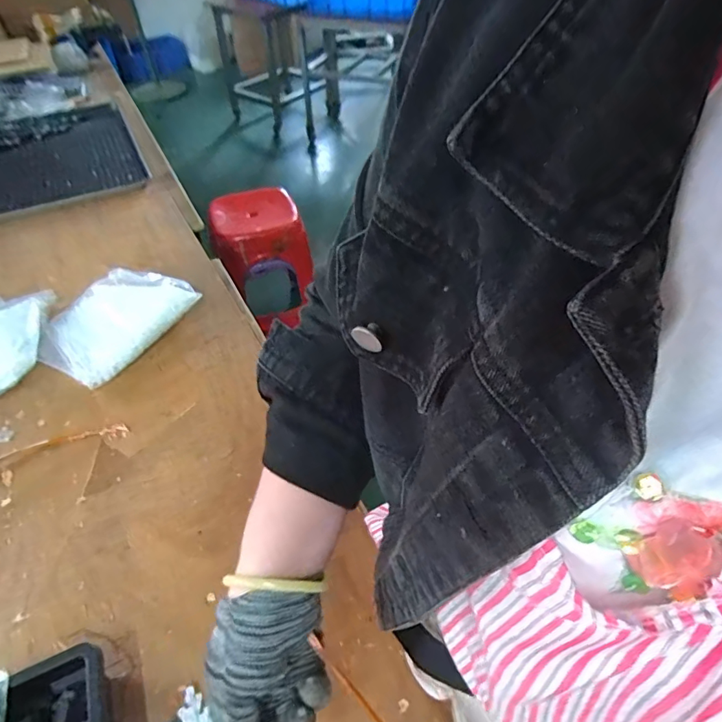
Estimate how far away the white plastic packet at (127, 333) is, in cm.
78.8
